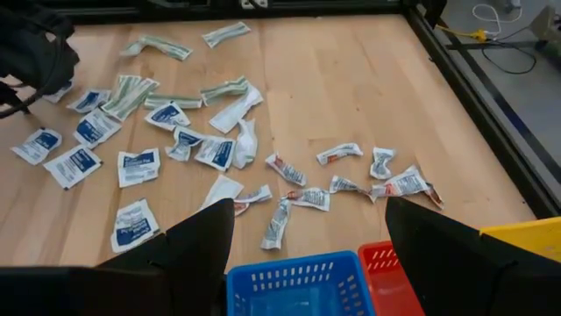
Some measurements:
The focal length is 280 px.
### Should the white packet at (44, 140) go left or right, in this view, to end up in line with the gripper?
right

### In this photo, is the gripper on the left or the right side of the blue bin at (312, 285)?
left

### Which way, left or right, should the blue bin at (312, 285) be dragged across the image to reach the white printed sachet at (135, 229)?
left

### can you tell me if the blue bin at (312, 285) is down or up from the white printed sachet in the picture?
down

### To get to the white packet, does the blue bin at (312, 285) need to travel up or down in the frame?
up

